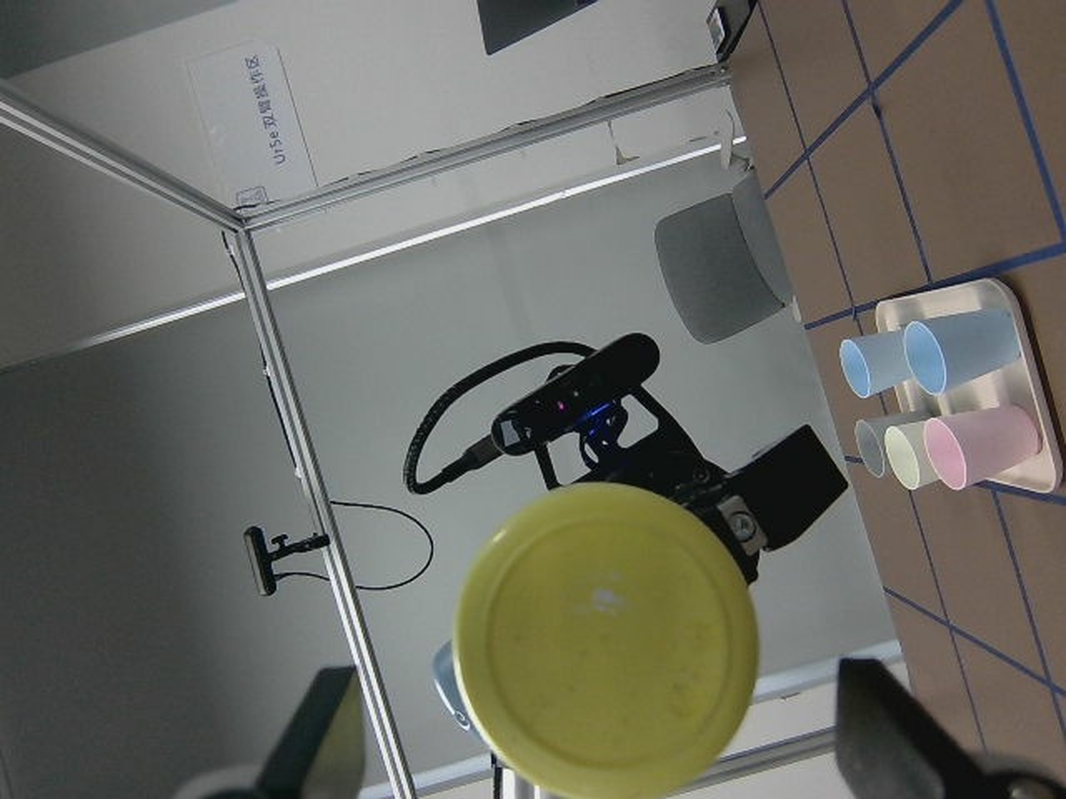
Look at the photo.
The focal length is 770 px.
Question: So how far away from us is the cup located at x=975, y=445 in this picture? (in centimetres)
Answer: ~75.0 centimetres.

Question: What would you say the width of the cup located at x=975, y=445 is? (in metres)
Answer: ~0.063 metres.

